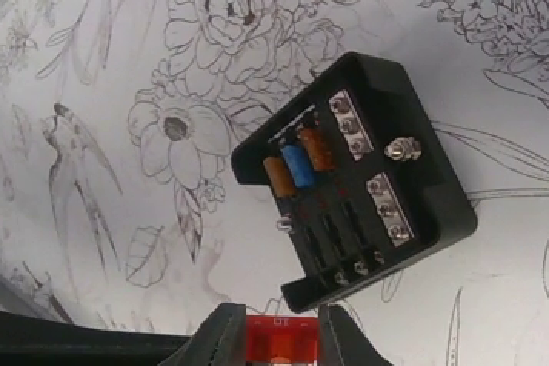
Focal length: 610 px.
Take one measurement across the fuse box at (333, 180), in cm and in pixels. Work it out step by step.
Physical size ≈ 8.3 cm
Edges: (277, 209), (435, 131)
Size in pixels = √((435 − 277)² + (209 − 131)²) = 176 px
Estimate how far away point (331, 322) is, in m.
0.126
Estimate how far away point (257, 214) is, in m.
0.333
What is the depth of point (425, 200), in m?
0.226
